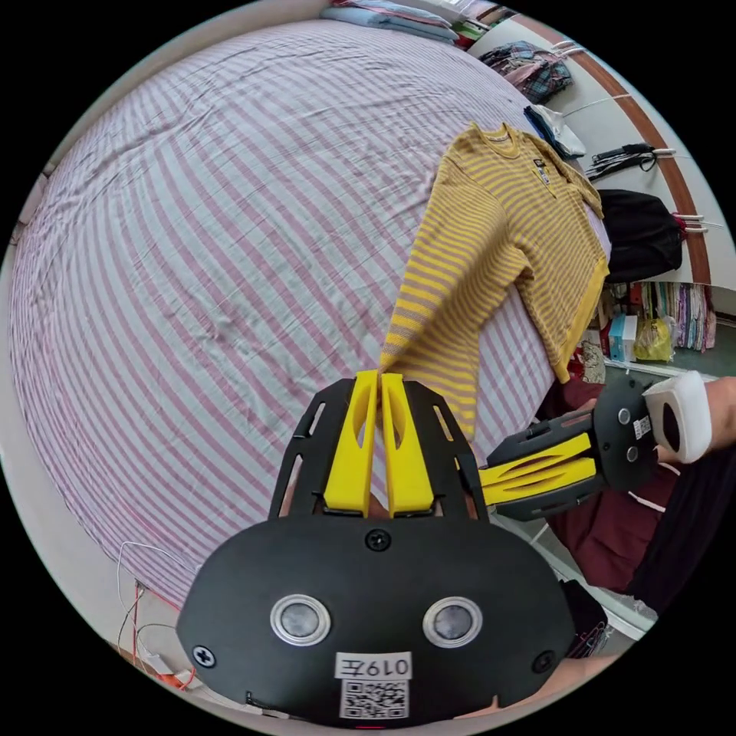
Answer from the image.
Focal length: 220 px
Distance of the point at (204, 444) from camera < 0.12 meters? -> No
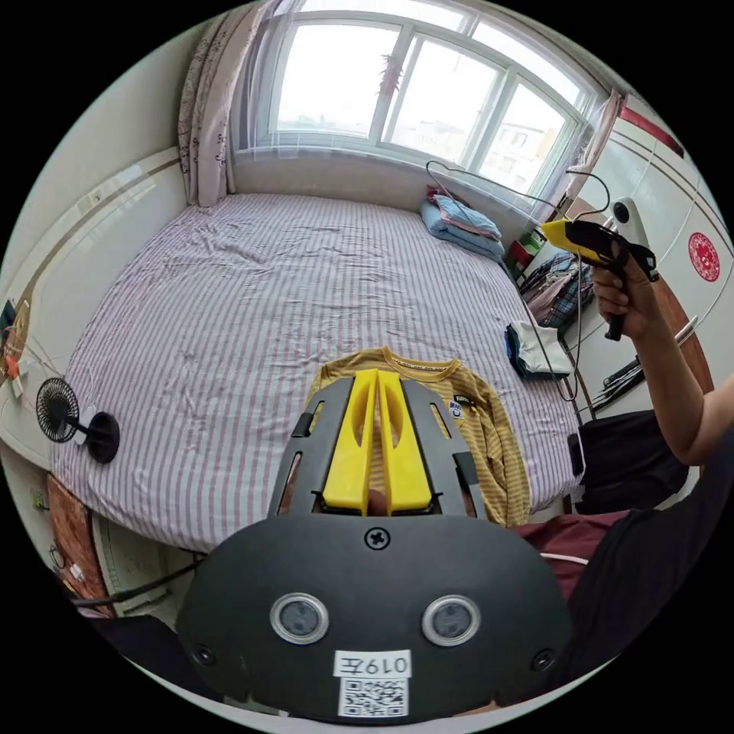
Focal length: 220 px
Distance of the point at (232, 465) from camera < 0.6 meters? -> Yes
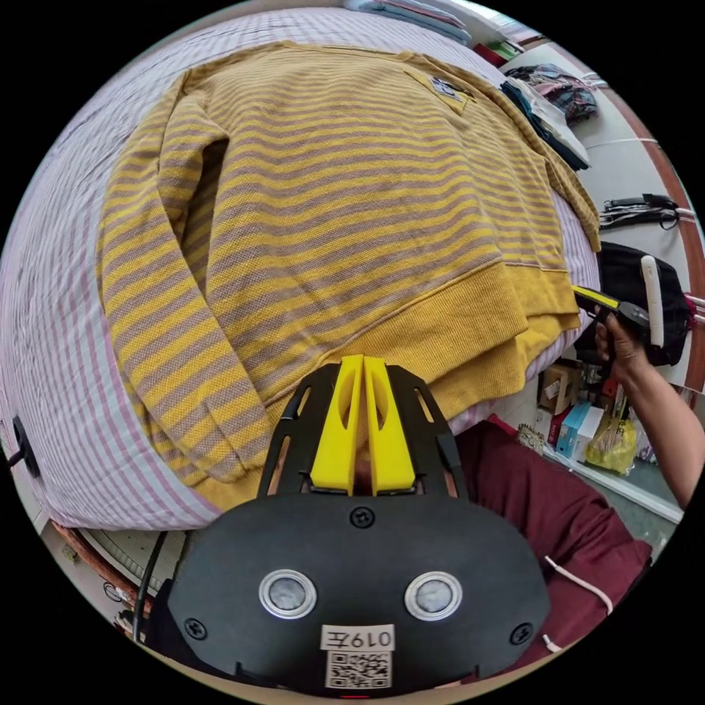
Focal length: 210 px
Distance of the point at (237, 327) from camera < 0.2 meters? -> Yes
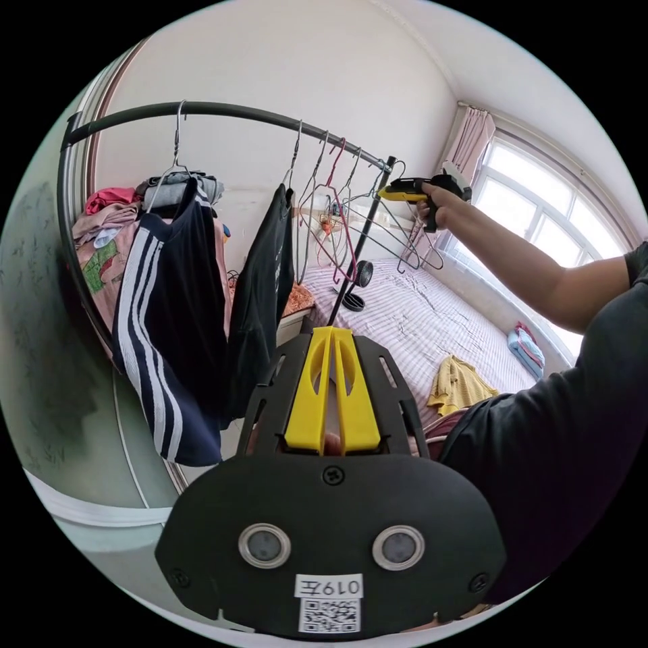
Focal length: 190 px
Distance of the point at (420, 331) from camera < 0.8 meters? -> No
